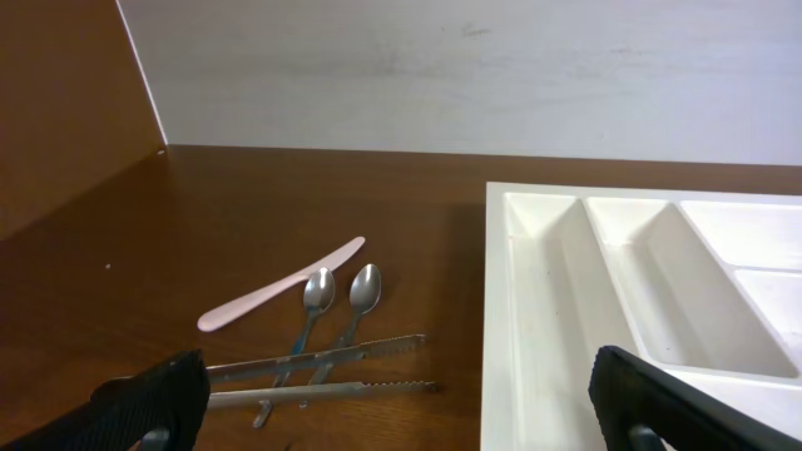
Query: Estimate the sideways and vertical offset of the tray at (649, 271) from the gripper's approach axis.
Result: 232 millimetres to the right and 132 millimetres down.
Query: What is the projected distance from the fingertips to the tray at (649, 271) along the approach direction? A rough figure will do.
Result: 252 millimetres.
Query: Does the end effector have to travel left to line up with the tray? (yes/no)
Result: No.
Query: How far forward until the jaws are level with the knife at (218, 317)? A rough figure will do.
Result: 204 millimetres.
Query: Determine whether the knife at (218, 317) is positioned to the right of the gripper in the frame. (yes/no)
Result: No.
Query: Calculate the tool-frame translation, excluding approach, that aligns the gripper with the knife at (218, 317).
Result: 156 millimetres to the left and 149 millimetres down.
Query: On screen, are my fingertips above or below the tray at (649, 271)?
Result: Below.
